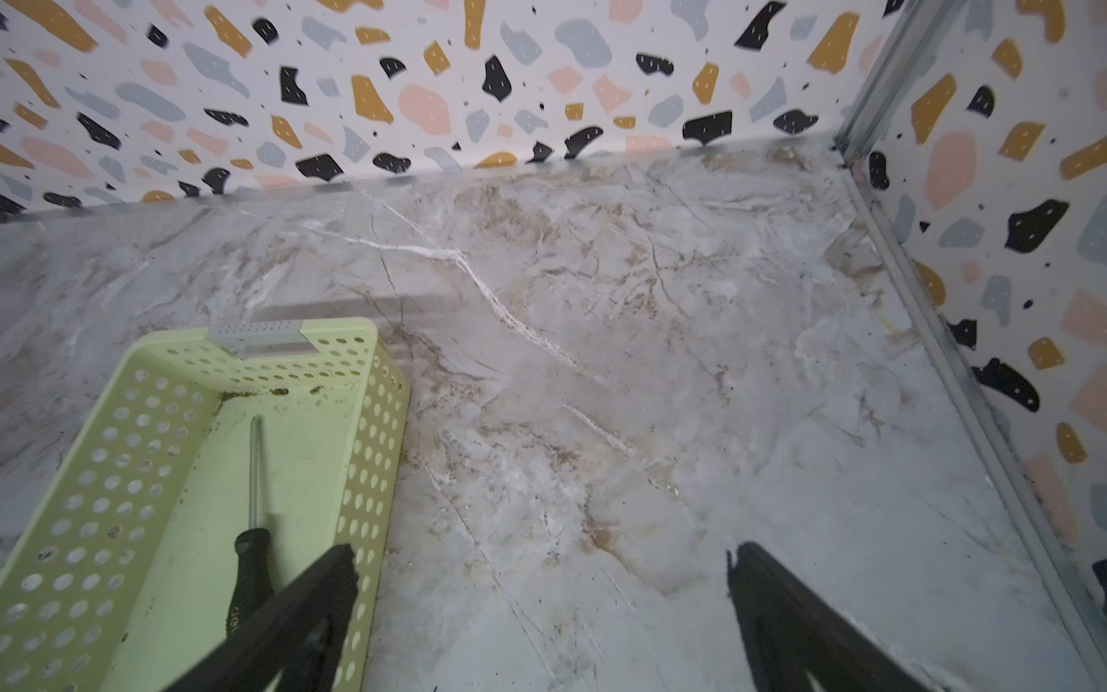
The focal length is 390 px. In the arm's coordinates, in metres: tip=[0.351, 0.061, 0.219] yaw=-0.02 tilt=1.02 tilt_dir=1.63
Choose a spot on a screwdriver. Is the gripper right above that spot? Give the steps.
Screwdriver: pixel (251, 594)
Where the gripper would land: (581, 585)
Offset right in the image ≈ -0.224 m
Offset up in the image ≈ -0.002 m
Image right, in the arm's axes = (cos(yaw), sin(yaw)) = (cos(-0.02), sin(-0.02)) = (1.000, -0.020)
Image up, in the arm's axes = (-sin(yaw), cos(yaw)) = (0.020, 1.000)
Move = offset right · image right + offset up · image up = -0.224 · (1.000, -0.020) + (-0.002) · (0.020, 1.000) = (-0.224, 0.002) m
Target = tip + move = (0.351, 0.061) + (-0.224, 0.002) = (0.127, 0.063) m
Distance to move = √((-0.224)² + 0.002²) = 0.224 m
Lined up (within 0.02 m)? 0.224 ≥ 0.02, so no
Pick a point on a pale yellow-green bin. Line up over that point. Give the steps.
Pale yellow-green bin: pixel (117, 575)
Where the gripper would land: (581, 585)
Offset right in the image ≈ -0.337 m
Offset up in the image ≈ 0.010 m
Image right, in the arm's axes = (cos(yaw), sin(yaw)) = (cos(-0.02), sin(-0.02)) = (1.000, -0.020)
Image up, in the arm's axes = (-sin(yaw), cos(yaw)) = (0.020, 1.000)
Move = offset right · image right + offset up · image up = -0.337 · (1.000, -0.020) + 0.010 · (0.020, 1.000) = (-0.337, 0.017) m
Target = tip + move = (0.351, 0.061) + (-0.337, 0.017) = (0.014, 0.078) m
Distance to move = √((-0.337)² + 0.017²) = 0.337 m
Lined up to begin with (within 0.02 m)? 0.337 ≥ 0.02, so no
